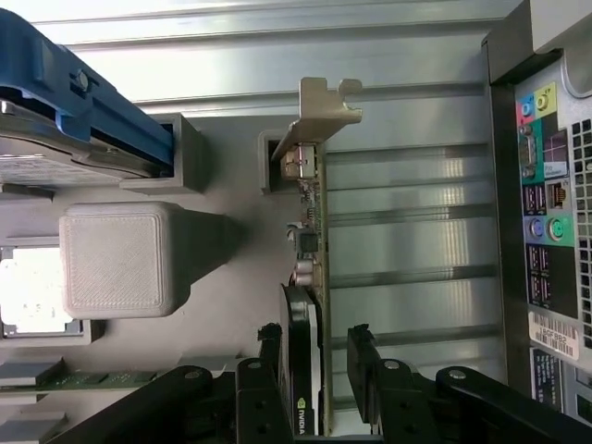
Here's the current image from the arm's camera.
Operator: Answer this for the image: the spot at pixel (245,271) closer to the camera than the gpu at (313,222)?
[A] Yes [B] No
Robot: [B] No
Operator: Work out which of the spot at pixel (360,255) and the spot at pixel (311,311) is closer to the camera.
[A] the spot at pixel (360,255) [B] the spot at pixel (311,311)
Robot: [B] the spot at pixel (311,311)
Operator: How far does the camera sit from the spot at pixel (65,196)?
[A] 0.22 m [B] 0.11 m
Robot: [A] 0.22 m
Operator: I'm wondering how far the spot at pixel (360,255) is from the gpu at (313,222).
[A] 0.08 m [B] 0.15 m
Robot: [A] 0.08 m
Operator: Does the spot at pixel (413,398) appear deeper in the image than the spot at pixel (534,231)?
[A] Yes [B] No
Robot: [B] No
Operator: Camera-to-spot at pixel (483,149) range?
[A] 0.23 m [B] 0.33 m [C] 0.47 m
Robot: [A] 0.23 m
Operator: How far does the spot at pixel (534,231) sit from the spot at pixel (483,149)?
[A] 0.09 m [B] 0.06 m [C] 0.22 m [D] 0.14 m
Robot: [B] 0.06 m
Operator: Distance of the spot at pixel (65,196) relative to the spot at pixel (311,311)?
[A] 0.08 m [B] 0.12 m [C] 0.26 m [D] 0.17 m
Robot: [D] 0.17 m
